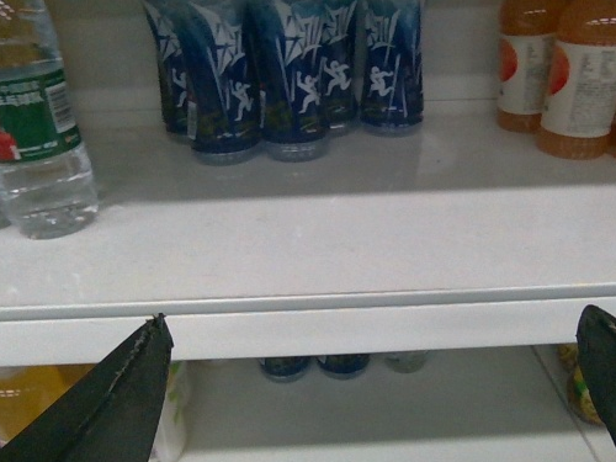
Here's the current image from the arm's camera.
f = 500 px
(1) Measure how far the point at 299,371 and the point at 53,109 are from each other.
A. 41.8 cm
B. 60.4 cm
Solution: A. 41.8 cm
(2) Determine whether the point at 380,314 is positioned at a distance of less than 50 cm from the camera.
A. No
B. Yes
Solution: B. Yes
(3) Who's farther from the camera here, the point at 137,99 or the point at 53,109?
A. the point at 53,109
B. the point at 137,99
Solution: B. the point at 137,99
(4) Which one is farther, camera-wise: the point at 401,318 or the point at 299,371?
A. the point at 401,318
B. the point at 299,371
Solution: B. the point at 299,371
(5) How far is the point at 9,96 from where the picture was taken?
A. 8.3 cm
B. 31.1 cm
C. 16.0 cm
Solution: B. 31.1 cm
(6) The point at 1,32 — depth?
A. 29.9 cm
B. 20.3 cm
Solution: A. 29.9 cm
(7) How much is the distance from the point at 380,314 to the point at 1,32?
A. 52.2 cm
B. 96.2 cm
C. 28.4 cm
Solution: C. 28.4 cm
